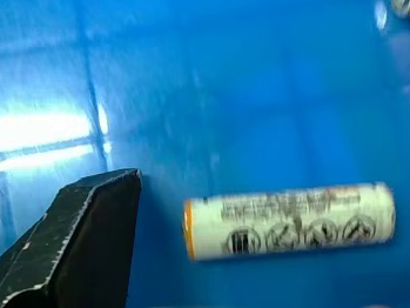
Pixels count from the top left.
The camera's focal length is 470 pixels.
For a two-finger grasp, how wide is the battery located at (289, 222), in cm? 1.3
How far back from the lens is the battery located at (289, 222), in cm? 9.5
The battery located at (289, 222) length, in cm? 4.4
